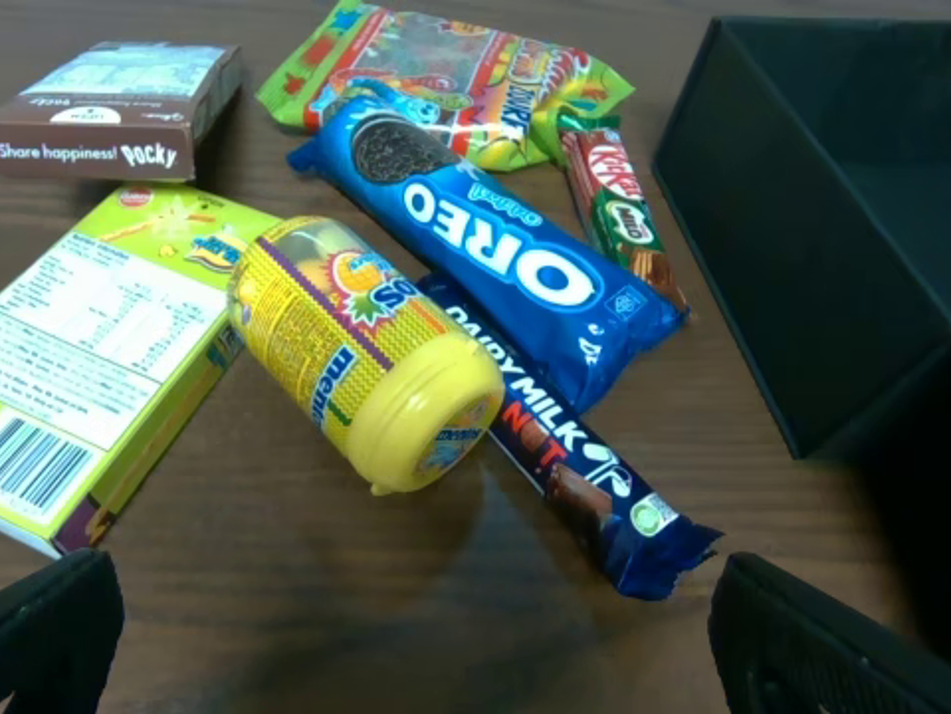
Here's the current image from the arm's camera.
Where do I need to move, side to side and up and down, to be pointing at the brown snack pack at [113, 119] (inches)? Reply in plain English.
Centering the claw on the brown snack pack at [113, 119] means moving it 4.4 inches to the left and 1.8 inches up.
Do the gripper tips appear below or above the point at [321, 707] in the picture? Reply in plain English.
The gripper tips appear above the point at [321, 707] in the picture.
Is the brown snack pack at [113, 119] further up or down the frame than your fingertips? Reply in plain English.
The brown snack pack at [113, 119] is further up in the frame.
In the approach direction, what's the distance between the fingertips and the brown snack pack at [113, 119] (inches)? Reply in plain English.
Looking down the gripper's axis, the fingertips are behind the brown snack pack at [113, 119] by 7.4 inches.
